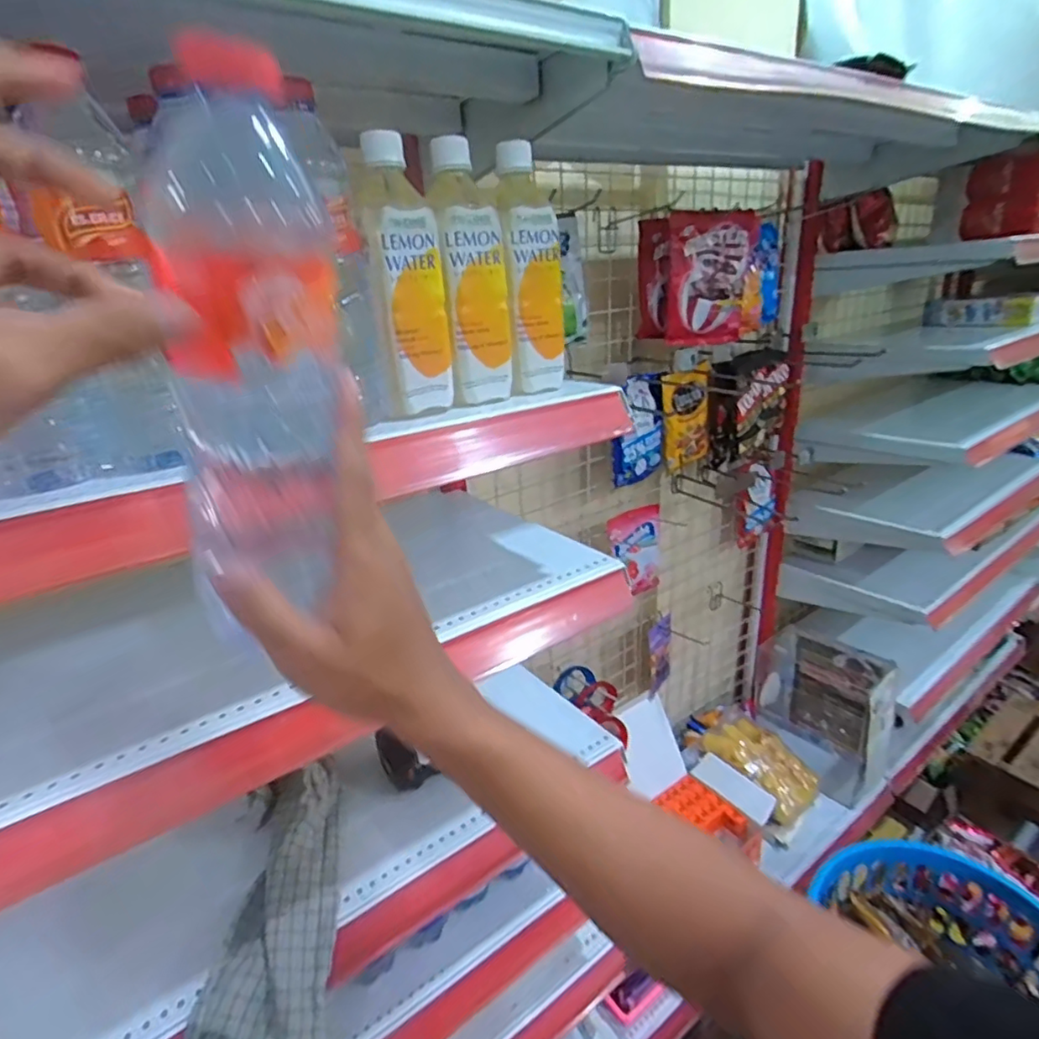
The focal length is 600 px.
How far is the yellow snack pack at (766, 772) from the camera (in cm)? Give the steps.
Endpoints: (718, 719), (807, 810)
Physical size ≈ 29.0 cm
Apparent size = √((807 - 718)² + (810 - 719)²) = 127 px
Depth = focal length · physical size / apparent size = 600 · 29.0 / 127 = 137.0 cm
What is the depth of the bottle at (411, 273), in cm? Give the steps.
Endpoints: (384, 129), (429, 414)
Physical size ≈ 22.7 cm
Apparent size = √((429 - 384)² + (414 - 129)²) = 289 px
Depth = focal length · physical size / apparent size = 600 · 22.7 / 289 = 47.1 cm
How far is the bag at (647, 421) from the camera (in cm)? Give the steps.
Endpoints: (636, 375), (636, 483)
Physical size ≈ 19.7 cm
Apparent size = 483 - 375 = 108 px
Depth = focal length · physical size / apparent size = 600 · 19.7 / 108 = 109.4 cm
